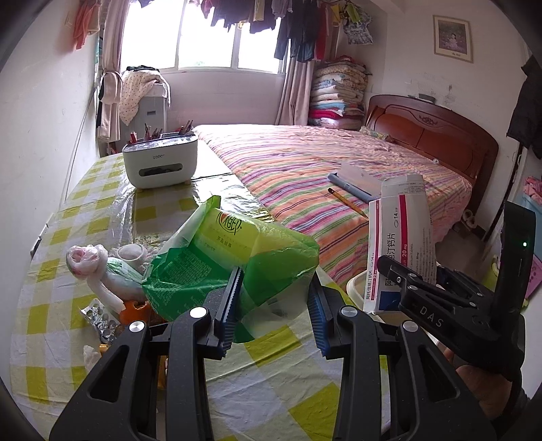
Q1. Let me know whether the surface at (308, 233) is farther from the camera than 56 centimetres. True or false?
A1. False

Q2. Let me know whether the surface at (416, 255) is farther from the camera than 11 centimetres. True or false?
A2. True

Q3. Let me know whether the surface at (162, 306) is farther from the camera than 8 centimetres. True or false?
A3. True

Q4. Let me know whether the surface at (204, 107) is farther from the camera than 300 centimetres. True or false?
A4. False

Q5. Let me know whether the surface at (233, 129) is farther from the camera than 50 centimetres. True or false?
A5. True

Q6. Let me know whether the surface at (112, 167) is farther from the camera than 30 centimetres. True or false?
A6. True

